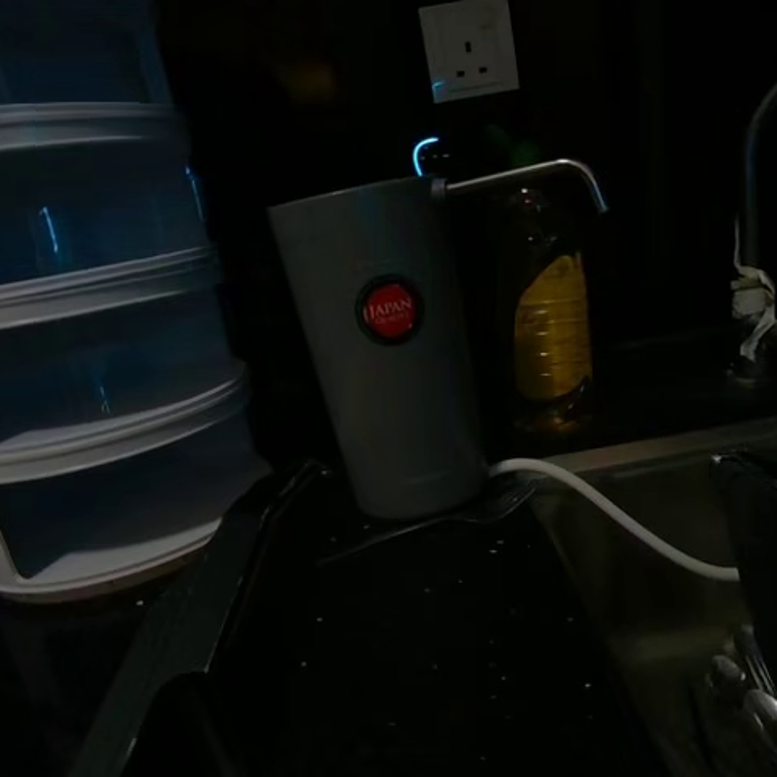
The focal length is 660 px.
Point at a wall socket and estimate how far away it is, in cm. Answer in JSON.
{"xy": [470, 41], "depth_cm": 59.9}
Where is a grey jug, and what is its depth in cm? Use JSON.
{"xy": [365, 250], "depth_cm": 43.2}
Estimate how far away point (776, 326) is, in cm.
59.1
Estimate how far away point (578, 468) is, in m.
0.590
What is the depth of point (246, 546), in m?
0.079
